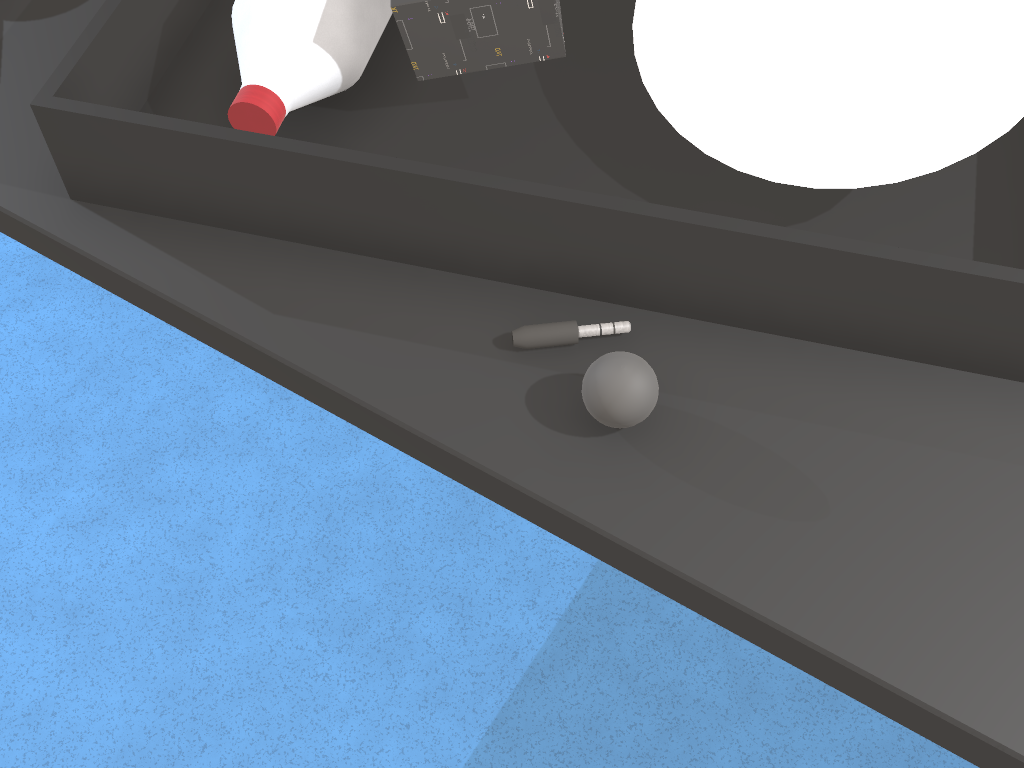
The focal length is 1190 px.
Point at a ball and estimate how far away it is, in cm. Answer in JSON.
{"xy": [620, 389], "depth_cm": 60.0}
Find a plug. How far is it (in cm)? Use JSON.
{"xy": [562, 333], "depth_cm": 65.2}
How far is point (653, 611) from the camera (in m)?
1.263
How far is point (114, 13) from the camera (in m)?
0.719
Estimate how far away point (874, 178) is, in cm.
65.1
